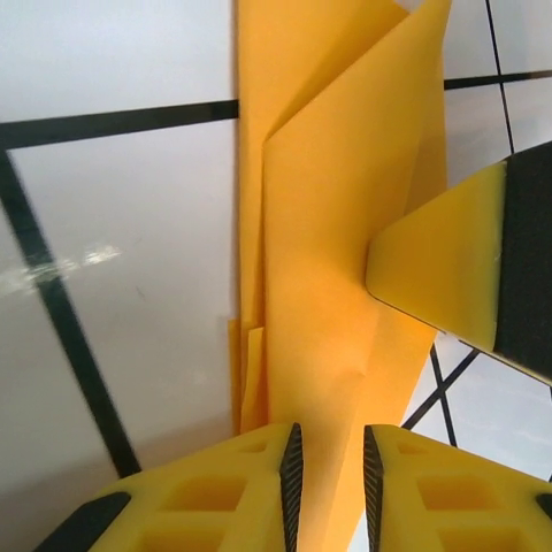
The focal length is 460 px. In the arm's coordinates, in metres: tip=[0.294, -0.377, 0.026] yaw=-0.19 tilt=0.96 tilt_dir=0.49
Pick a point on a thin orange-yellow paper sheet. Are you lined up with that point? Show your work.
Thin orange-yellow paper sheet: pixel (343, 92)
Going straight down, the gripper lands at: (278, 430)
Gap right in the picture ~ 0.010 m
Gap up in the picture ~ 0.081 m
Picture right, in the arm's axes = (cos(yaw), sin(yaw)) = (cos(-0.19), sin(-0.19)) = (0.982, -0.189)
Picture up, in the arm's axes = (-sin(yaw), cos(yaw)) = (0.189, 0.982)
Move = gap right * picture right + gap up * picture up = 0.010 * (0.982, -0.189) + 0.081 * (0.189, 0.982) = (0.025, 0.078) m
Target = tip + move = (0.294, -0.377) + (0.025, 0.078) = (0.319, -0.299) m
Length of the move = sqrt(0.025**2 + 0.078**2) = 0.082 m
Lined up (within 0.02 m)? 0.082 >= 0.02, so no
